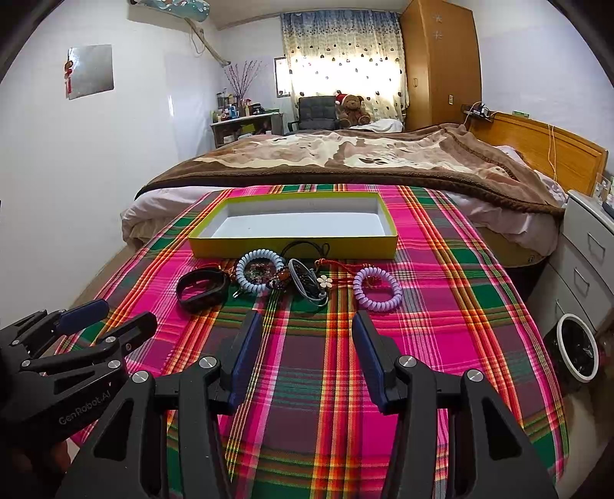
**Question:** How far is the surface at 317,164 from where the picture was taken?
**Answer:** approx. 35.2 in

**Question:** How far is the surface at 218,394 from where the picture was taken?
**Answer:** approx. 2.5 in

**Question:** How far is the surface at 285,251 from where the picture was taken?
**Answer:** approx. 10.9 in

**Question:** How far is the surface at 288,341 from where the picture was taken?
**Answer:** approx. 7.9 in

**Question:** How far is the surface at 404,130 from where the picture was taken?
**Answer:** approx. 86.8 in

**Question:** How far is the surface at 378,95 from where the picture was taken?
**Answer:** approx. 84.0 in

